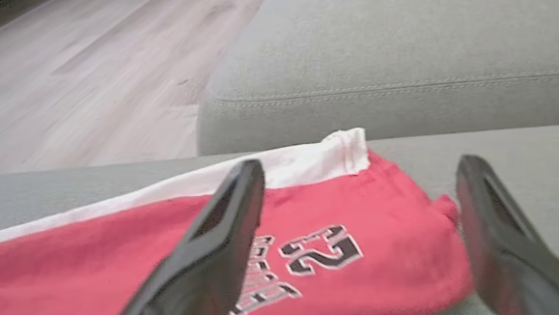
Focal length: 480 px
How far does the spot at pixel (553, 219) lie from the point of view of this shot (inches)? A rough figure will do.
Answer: 9 inches
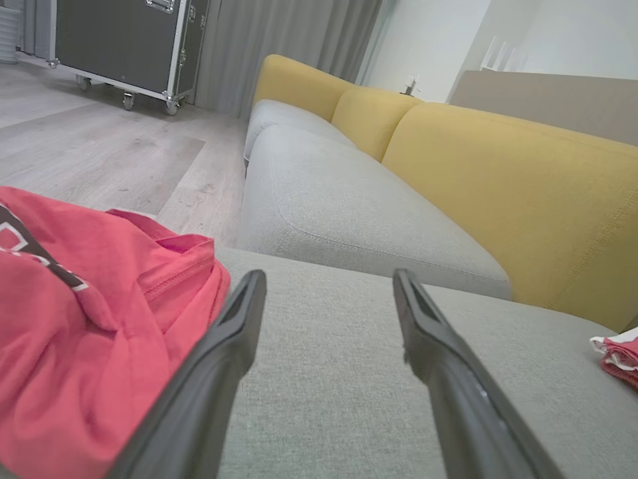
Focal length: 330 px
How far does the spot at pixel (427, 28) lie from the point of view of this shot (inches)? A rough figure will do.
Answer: 84 inches
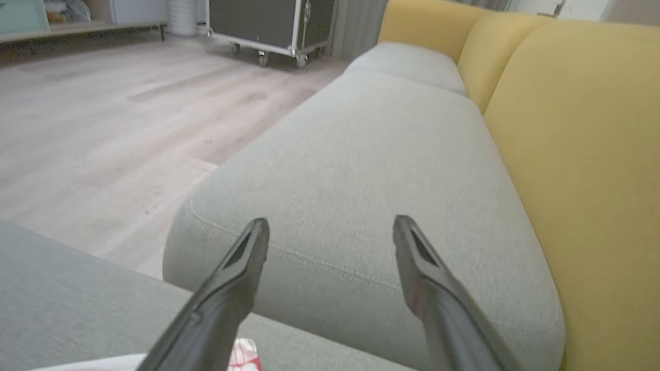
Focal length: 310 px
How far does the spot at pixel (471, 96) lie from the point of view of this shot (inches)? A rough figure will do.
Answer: 54 inches
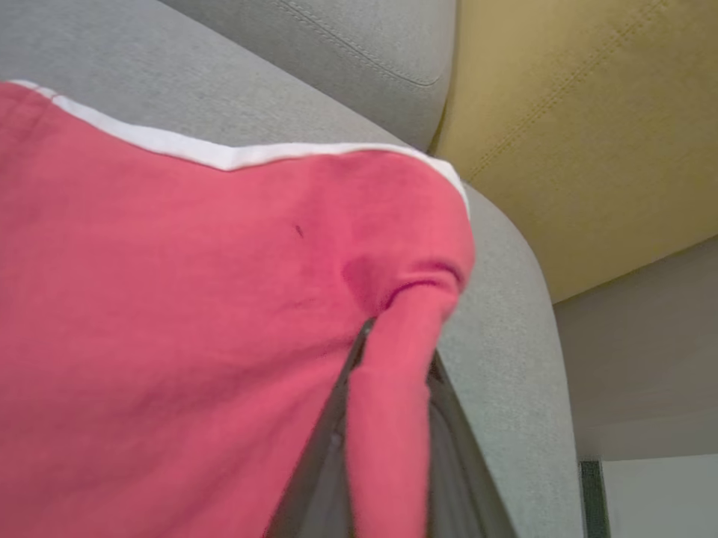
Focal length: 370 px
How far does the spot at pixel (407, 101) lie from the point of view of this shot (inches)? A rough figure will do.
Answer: 16 inches
